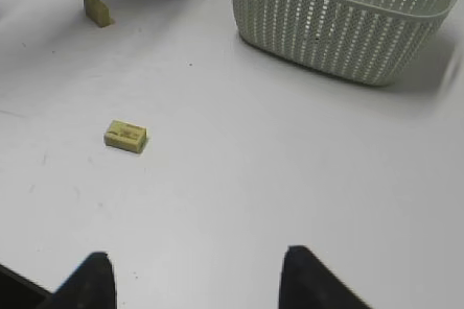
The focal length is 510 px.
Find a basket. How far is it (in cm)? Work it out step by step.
Pixel: (347, 14)
Endpoints: (235, 18), (444, 18)
Span in the image = 444 - 235 = 209 px
Physical span ≈ 19.0 cm
Depth = focal length * physical span / span in the image = 510 * 19.0 / 209 = 46.4 cm
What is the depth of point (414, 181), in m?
0.427
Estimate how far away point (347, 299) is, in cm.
9.4
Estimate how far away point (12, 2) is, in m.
0.565
